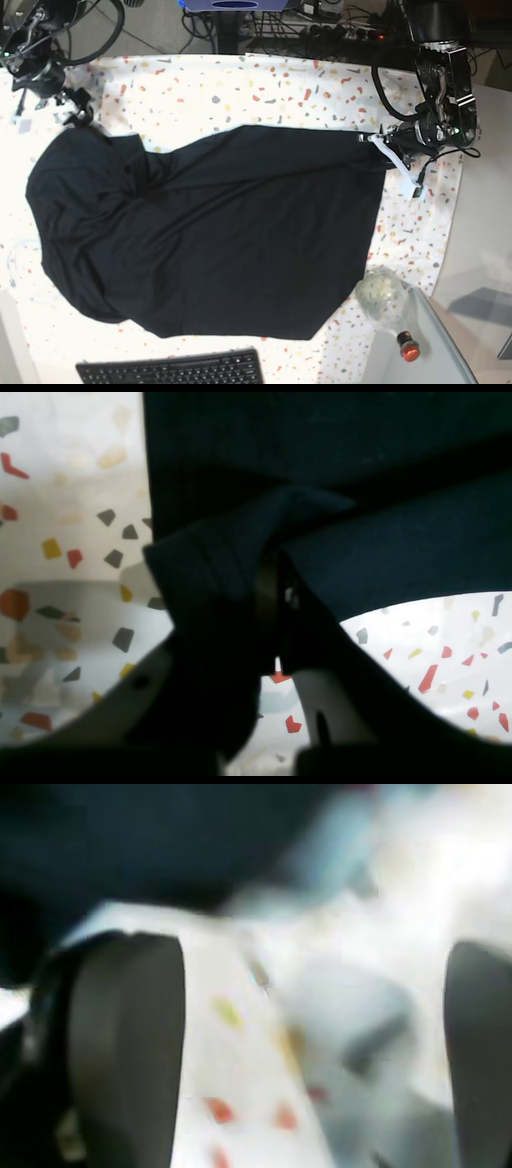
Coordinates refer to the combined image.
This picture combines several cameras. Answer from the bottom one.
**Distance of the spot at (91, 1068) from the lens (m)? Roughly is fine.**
Maybe 0.09 metres.

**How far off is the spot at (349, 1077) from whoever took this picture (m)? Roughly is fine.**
0.14 metres or so.

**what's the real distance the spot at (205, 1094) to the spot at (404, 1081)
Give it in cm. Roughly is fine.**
Straight line: 6 centimetres.

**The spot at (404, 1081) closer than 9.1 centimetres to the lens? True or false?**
false

